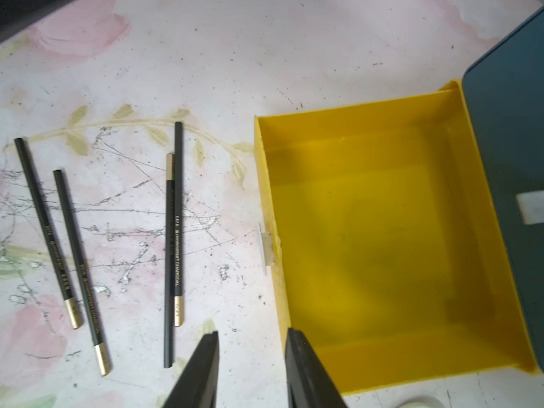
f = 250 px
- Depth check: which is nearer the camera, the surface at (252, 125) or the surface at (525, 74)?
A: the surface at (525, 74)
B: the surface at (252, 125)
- A: the surface at (525, 74)
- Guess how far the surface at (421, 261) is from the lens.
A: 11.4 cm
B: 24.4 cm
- B: 24.4 cm
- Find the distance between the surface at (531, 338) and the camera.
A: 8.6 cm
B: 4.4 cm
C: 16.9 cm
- C: 16.9 cm
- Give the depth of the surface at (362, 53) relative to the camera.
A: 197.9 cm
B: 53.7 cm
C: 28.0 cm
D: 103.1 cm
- C: 28.0 cm
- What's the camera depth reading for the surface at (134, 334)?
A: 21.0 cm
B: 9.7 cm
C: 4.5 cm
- A: 21.0 cm
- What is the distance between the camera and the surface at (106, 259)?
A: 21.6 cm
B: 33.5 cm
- A: 21.6 cm
